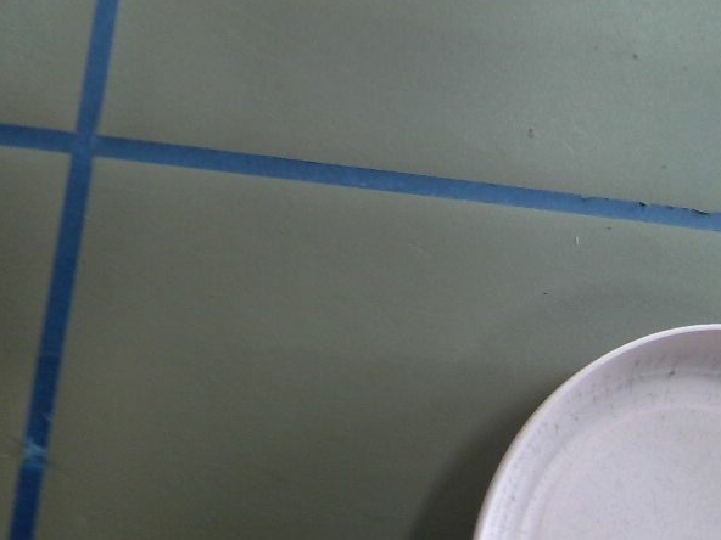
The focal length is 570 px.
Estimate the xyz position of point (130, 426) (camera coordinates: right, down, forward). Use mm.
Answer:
(-99, 67, 243)

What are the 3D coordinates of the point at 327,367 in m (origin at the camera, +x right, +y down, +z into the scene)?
(-0.015, 0.044, 0.256)

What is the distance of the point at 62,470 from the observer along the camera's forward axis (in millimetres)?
237

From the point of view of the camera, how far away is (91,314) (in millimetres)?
246

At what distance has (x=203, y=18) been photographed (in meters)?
0.268

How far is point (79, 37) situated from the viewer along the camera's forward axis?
259 millimetres

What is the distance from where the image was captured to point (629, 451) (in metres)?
0.258

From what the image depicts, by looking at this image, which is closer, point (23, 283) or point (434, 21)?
point (23, 283)

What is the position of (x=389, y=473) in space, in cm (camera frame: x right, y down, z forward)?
(1.3, 9.2, 25.4)

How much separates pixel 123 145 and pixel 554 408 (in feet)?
0.729

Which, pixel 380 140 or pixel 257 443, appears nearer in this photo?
pixel 257 443

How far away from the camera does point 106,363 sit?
24.5 centimetres

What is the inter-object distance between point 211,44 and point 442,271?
15.2 centimetres

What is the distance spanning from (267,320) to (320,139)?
89 millimetres

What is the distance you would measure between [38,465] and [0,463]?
15 millimetres

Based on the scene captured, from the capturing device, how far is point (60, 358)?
243 mm

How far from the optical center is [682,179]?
288mm

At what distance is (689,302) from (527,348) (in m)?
0.088

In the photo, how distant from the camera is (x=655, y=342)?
0.802ft

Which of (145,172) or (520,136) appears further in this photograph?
(520,136)

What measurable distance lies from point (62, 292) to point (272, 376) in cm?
9.8
